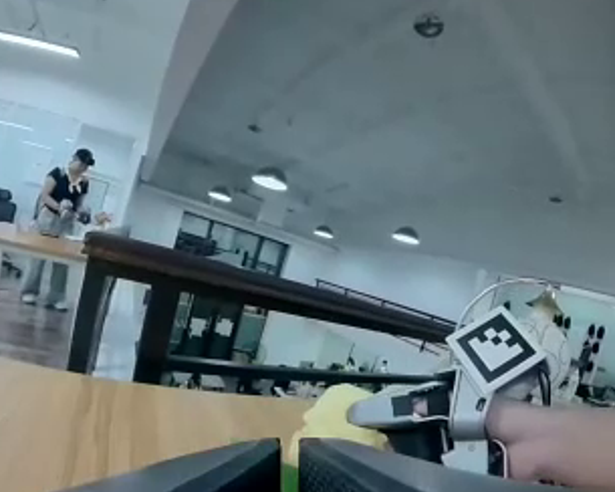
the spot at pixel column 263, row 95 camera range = 408 cm
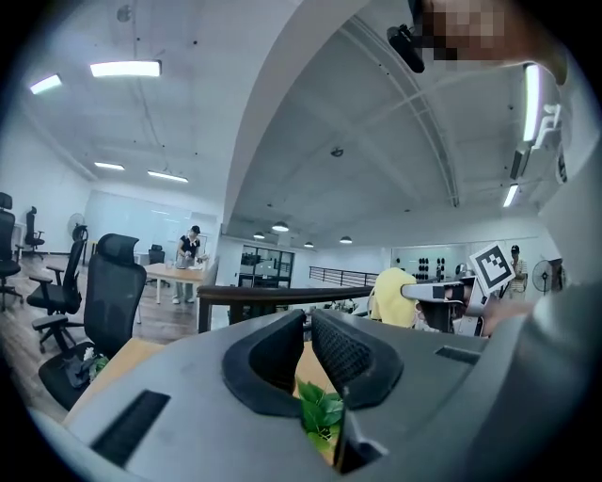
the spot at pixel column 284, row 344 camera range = 8 cm
